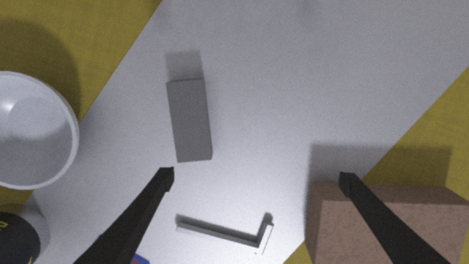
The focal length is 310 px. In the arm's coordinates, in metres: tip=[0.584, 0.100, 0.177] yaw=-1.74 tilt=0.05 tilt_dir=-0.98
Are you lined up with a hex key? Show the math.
Hex key: pixel (229, 239)
Where the gripper would land: (248, 138)
Gap right in the picture ~ -0.015 m
Gap up in the picture ~ -0.093 m
Picture right, in the arm's axes = (cos(yaw), sin(yaw)) = (cos(-1.74), sin(-1.74)) = (-0.168, -0.986)
Picture up, in the arm's axes = (-sin(yaw), cos(yaw)) = (0.986, -0.168)
Move = gap right * picture right + gap up * picture up = -0.015 * (-0.168, -0.986) + (-0.093) * (0.986, -0.168) = (-0.089, 0.030) m
Goal = tip + move = (0.584, 0.100) + (-0.089, 0.030) = (0.495, 0.130) m
Length of the move = sqrt((-0.089)**2 + 0.030**2) = 0.094 m
Lined up (within 0.02 m)? 0.094 >= 0.02, so no
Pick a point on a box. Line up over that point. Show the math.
Box: pixel (355, 240)
Where the gripper would land: (248, 138)
Gap right in the picture ~ 0.087 m
Gap up in the picture ~ -0.075 m
Picture right, in the arm's axes = (cos(yaw), sin(yaw)) = (cos(-1.74), sin(-1.74)) = (-0.168, -0.986)
Picture up, in the arm's axes = (-sin(yaw), cos(yaw)) = (0.986, -0.168)
Move = gap right * picture right + gap up * picture up = 0.087 * (-0.168, -0.986) + (-0.075) * (0.986, -0.168) = (-0.089, -0.073) m
Goal = tip + move = (0.584, 0.100) + (-0.089, -0.073) = (0.495, 0.027) m
Length of the move = sqrt((-0.089)**2 + (-0.073)**2) = 0.115 m
Lined up before moving (within 0.02 m)? 0.115 >= 0.02, so no
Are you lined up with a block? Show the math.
Block: pixel (190, 119)
Where the gripper would land: (248, 138)
Gap right in the picture ~ -0.046 m
Gap up in the picture ~ 0.020 m
Picture right, in the arm's axes = (cos(yaw), sin(yaw)) = (cos(-1.74), sin(-1.74)) = (-0.168, -0.986)
Picture up, in the arm's axes = (-sin(yaw), cos(yaw)) = (0.986, -0.168)
Move = gap right * picture right + gap up * picture up = -0.046 * (-0.168, -0.986) + 0.020 * (0.986, -0.168) = (0.027, 0.042) m
Goal = tip + move = (0.584, 0.100) + (0.027, 0.042) = (0.611, 0.142) m
Length of the move = sqrt(0.027**2 + 0.042**2) = 0.050 m
Lined up (within 0.02 m)? 0.050 >= 0.02, so no
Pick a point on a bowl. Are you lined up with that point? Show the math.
Bowl: pixel (34, 132)
Where the gripper would land: (248, 138)
Gap right in the picture ~ -0.176 m
Gap up in the picture ~ 0.003 m
Picture right, in the arm's axes = (cos(yaw), sin(yaw)) = (cos(-1.74), sin(-1.74)) = (-0.168, -0.986)
Picture up, in the arm's axes = (-sin(yaw), cos(yaw)) = (0.986, -0.168)
Move = gap right * picture right + gap up * picture up = -0.176 * (-0.168, -0.986) + 0.003 * (0.986, -0.168) = (0.033, 0.173) m
Goal = tip + move = (0.584, 0.100) + (0.033, 0.173) = (0.617, 0.273) m
Length of the move = sqrt(0.033**2 + 0.173**2) = 0.176 m
Lined up (within 0.02 m)? 0.176 >= 0.02, so no
